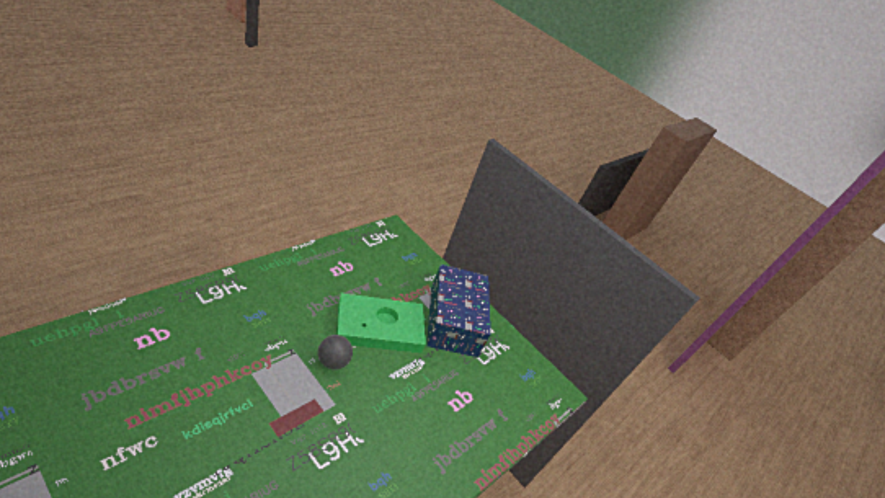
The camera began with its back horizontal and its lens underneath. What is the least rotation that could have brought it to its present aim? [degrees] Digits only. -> 52
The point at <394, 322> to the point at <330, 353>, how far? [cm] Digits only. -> 16.7
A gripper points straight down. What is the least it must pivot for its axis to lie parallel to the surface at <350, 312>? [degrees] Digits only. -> 90
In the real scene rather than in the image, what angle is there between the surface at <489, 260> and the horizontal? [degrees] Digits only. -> 90
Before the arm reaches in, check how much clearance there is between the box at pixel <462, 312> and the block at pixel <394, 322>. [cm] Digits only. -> 1.0
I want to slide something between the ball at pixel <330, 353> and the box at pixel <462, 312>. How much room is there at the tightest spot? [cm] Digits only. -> 14.7
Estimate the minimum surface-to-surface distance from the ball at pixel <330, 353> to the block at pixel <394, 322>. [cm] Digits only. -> 1.1
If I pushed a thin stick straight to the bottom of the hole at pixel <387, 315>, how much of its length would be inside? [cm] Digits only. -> 1.7
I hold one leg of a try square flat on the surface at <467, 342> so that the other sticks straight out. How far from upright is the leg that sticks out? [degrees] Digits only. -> 90
